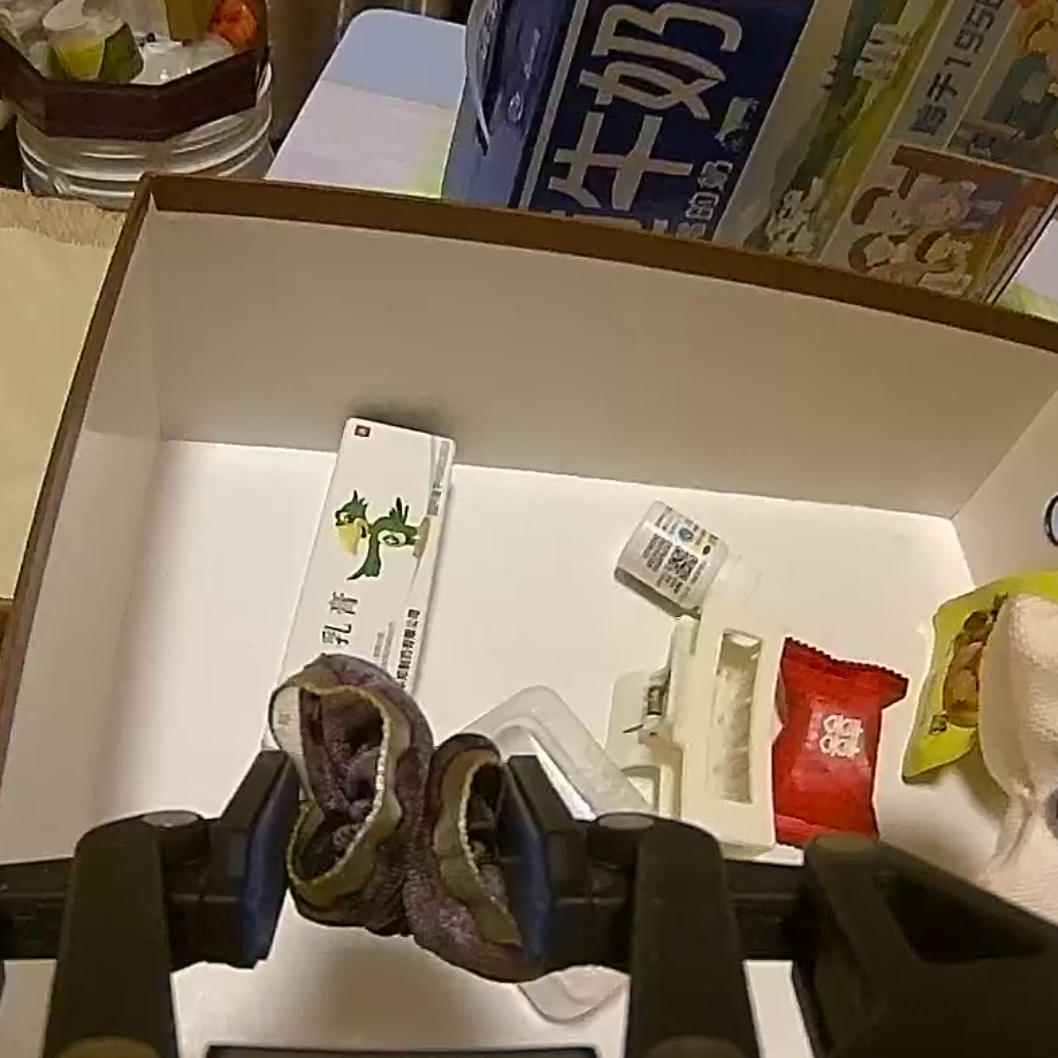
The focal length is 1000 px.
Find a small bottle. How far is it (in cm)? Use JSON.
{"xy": [678, 555], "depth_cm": 33.1}
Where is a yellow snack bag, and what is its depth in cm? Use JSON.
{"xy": [960, 676], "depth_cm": 32.3}
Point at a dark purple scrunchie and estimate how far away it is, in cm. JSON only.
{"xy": [389, 838], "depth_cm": 13.5}
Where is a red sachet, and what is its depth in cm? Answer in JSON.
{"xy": [832, 757], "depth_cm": 29.6}
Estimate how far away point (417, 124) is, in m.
0.507
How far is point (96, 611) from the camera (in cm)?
26.1
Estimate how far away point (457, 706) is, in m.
0.314
